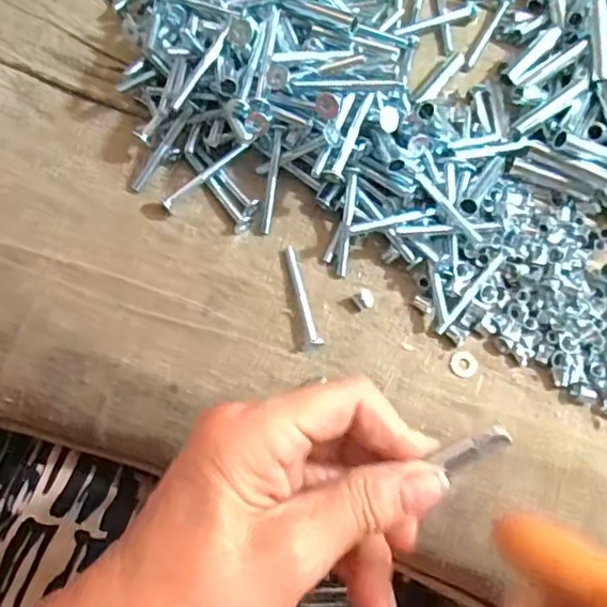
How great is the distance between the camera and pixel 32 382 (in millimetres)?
301

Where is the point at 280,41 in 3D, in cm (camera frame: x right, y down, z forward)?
(-1.2, -13.9, 32.7)

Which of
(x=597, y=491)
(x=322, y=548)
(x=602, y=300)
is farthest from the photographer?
(x=602, y=300)

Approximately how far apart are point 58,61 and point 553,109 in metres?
0.28

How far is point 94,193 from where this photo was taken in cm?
32.2

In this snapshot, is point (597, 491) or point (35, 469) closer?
point (597, 491)

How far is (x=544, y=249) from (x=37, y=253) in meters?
0.26

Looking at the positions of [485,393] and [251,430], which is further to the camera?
[485,393]

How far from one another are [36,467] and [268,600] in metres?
0.20

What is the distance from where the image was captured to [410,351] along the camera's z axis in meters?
0.31

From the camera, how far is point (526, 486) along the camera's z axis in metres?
0.29

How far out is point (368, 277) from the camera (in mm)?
321

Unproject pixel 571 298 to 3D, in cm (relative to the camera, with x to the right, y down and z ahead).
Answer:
(13.7, -0.2, 31.5)

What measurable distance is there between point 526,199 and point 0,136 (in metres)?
0.28

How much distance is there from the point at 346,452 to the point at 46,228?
19.8 centimetres

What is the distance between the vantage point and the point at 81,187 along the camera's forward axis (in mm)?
323

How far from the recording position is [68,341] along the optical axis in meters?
0.30

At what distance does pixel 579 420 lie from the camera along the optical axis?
30.4 centimetres

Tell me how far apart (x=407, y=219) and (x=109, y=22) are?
209 mm

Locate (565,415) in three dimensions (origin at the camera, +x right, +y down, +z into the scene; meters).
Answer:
(0.130, 0.055, 0.304)

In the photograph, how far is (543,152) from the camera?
0.33 m

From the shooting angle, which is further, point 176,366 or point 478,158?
point 478,158

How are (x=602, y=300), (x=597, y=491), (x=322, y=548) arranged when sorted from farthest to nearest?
(x=602, y=300)
(x=597, y=491)
(x=322, y=548)
